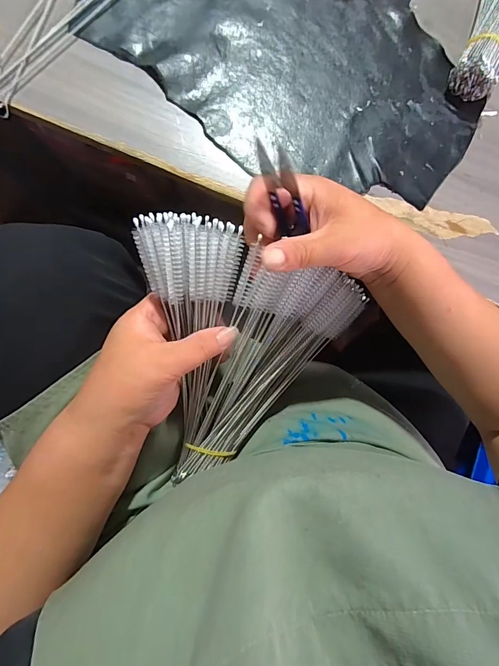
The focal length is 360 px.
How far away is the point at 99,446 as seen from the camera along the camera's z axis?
26.2 cm

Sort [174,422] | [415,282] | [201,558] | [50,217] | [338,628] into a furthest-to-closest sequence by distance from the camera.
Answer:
[50,217] → [174,422] → [415,282] → [201,558] → [338,628]

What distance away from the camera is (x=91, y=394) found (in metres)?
0.263

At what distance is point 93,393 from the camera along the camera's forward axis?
0.861 ft

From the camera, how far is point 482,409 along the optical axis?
11.14 inches

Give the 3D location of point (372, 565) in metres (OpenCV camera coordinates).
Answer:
(0.058, 0.105, 0.159)

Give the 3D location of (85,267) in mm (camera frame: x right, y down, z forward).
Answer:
(-126, -53, 310)

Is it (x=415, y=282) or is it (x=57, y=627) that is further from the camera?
(x=415, y=282)

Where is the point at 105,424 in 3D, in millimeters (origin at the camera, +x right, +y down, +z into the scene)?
(-92, 61, 260)

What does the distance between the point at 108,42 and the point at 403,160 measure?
0.947 feet

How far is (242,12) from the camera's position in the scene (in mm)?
339

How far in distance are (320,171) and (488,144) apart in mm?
177

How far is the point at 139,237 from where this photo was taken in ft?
0.834

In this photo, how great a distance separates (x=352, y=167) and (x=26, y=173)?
2.399ft

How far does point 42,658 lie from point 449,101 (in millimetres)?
505

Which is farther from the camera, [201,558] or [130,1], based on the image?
[130,1]

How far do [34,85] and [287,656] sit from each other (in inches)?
17.38

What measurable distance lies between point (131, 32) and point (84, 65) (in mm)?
52

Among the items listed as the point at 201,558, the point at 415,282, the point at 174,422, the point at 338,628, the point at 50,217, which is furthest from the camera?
the point at 50,217

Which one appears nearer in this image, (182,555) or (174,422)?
(182,555)

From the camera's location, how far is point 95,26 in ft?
1.114

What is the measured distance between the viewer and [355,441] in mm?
319

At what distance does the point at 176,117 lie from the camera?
0.335 m
